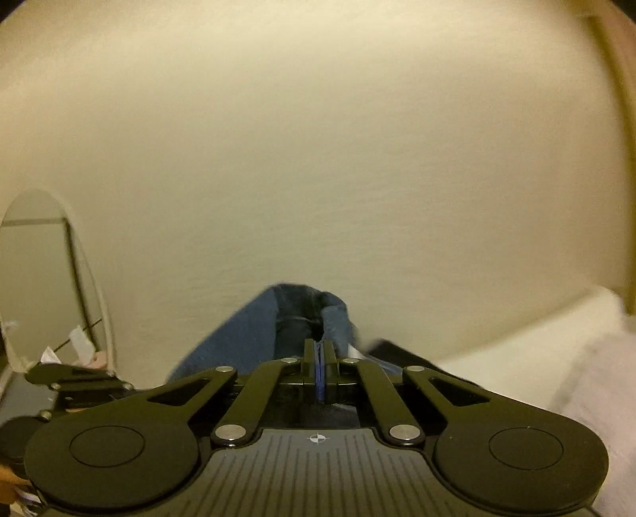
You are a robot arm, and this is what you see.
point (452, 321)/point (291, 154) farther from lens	point (452, 321)
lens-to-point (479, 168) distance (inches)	21.5
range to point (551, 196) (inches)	22.5
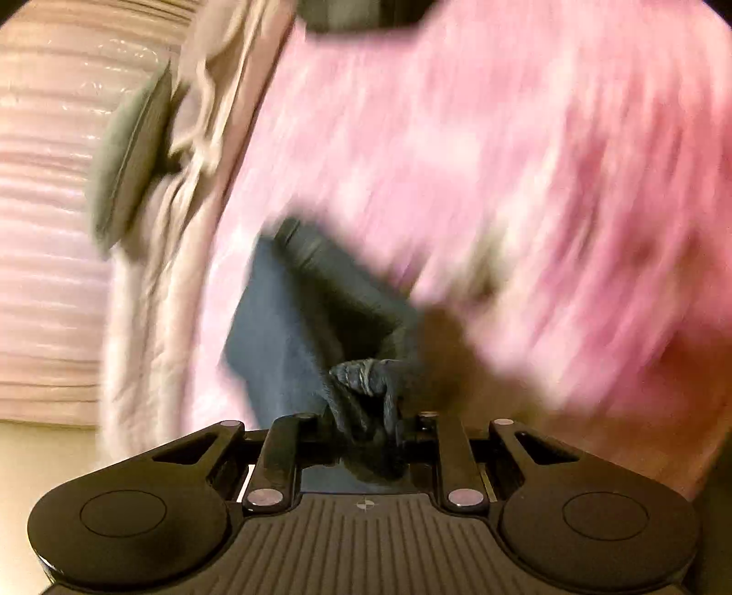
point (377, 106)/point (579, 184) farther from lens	point (377, 106)
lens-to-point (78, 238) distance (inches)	39.9
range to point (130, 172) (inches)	19.4
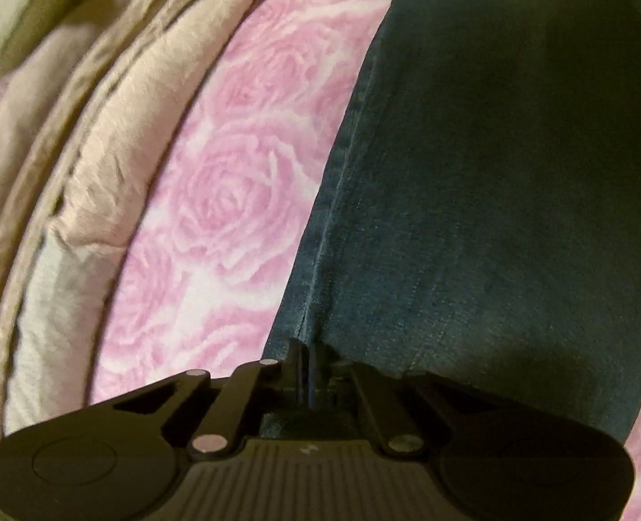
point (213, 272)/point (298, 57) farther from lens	point (298, 57)
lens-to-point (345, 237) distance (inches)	6.5
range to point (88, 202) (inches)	7.9
